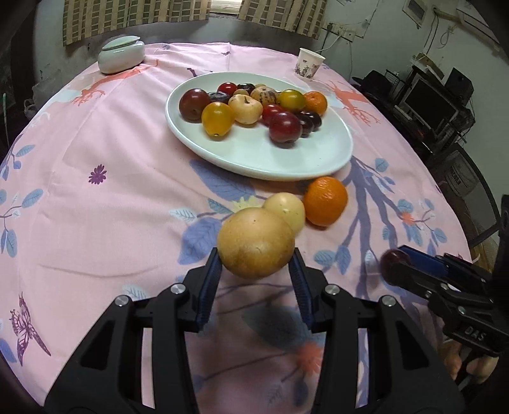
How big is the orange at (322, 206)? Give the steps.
True size ≈ 4.8 cm
Edges: (313, 225), (336, 178)
Size in the image = √((336 − 313)² + (225 − 178)²) = 52 px
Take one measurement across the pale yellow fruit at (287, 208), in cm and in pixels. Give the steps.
True size ≈ 3.5 cm
Edges: (271, 195), (305, 223)
Size in the image = √((305 − 271)² + (223 − 195)²) = 44 px
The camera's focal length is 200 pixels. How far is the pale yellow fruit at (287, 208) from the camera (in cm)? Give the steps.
Depth = focal length × true size / size in the image = 200 × 3.5 / 44 = 15.9 cm
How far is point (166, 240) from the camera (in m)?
0.141
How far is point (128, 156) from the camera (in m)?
0.180
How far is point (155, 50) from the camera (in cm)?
42.9
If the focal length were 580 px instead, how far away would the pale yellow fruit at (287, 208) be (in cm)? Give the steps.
Depth = focal length × true size / size in the image = 580 × 3.5 / 44 = 46.1 cm
